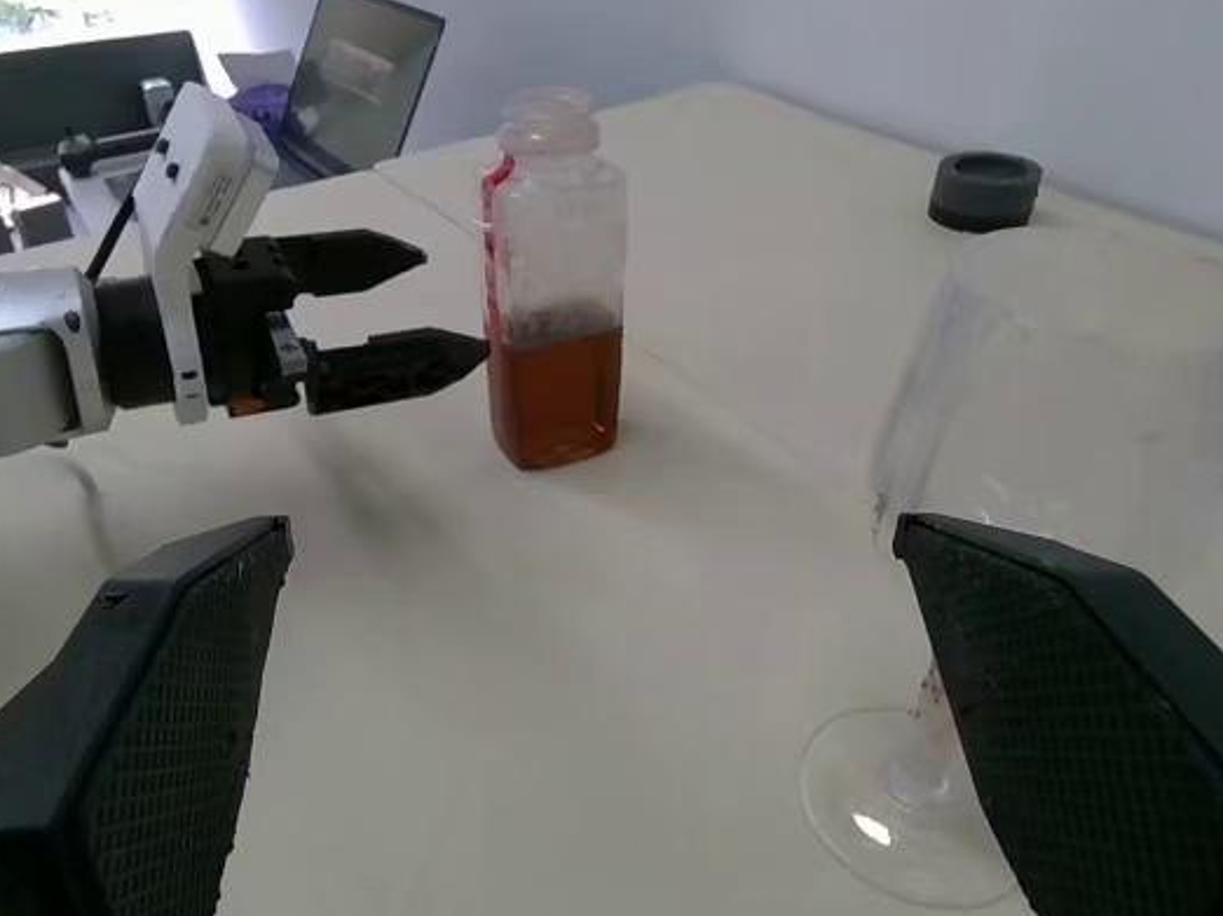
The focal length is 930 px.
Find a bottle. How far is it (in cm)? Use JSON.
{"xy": [551, 200], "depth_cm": 34.4}
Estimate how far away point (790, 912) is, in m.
0.245
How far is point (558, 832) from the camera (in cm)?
26.8
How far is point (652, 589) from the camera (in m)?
0.345
